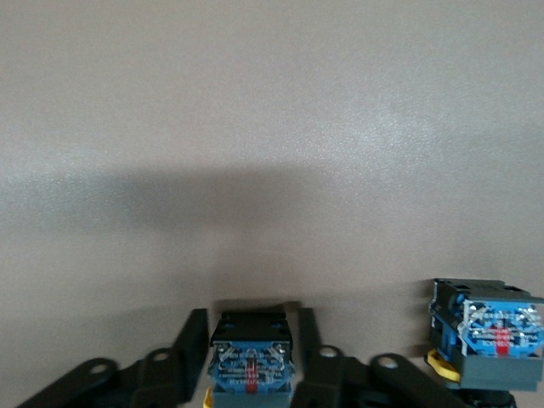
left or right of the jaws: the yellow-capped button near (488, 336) right
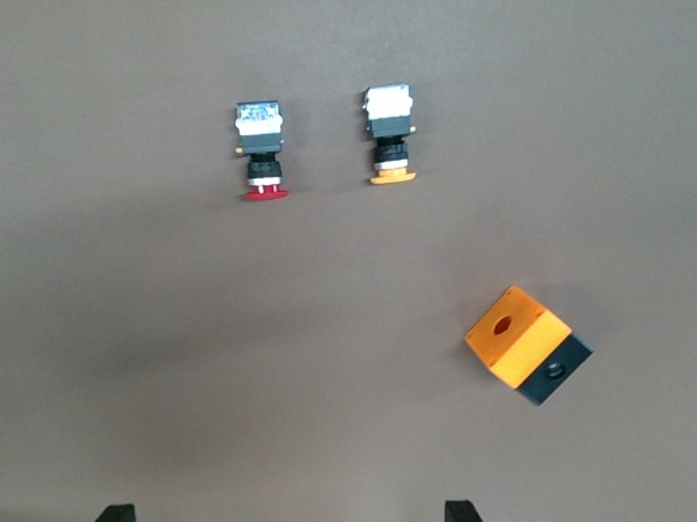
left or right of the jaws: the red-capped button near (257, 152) left
